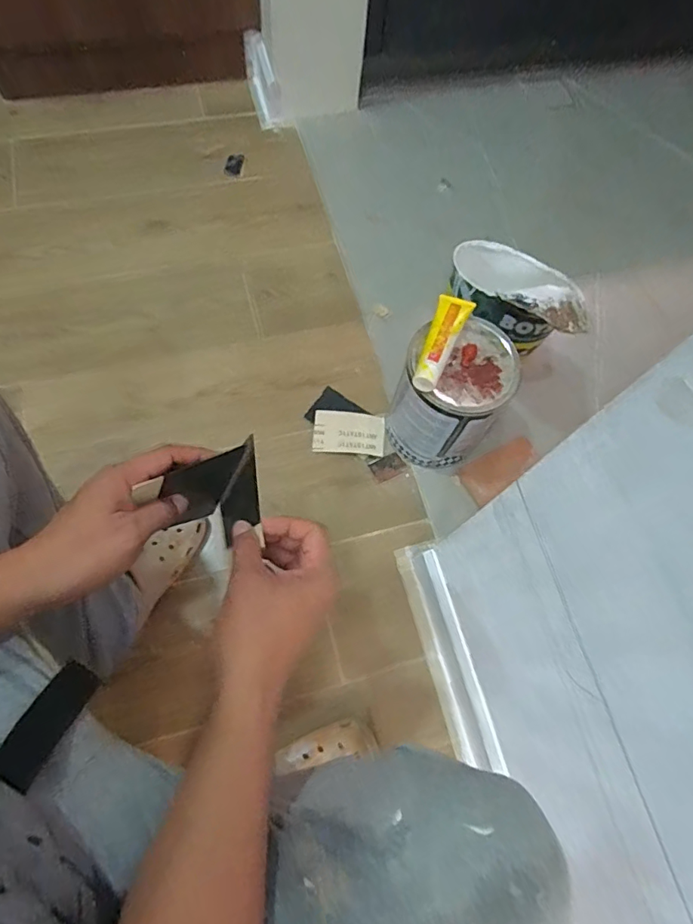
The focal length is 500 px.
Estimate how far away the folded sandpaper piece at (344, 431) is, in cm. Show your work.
Edge pixels: (313, 430), (385, 437)
Physical size ≈ 12.5 cm
Size in the image = √((385 − 313)² + (437 − 430)²) = 72 px
Distance = focal length × physical size ÷ size in the image = 500 × 12.5 ÷ 72 = 86.8 cm
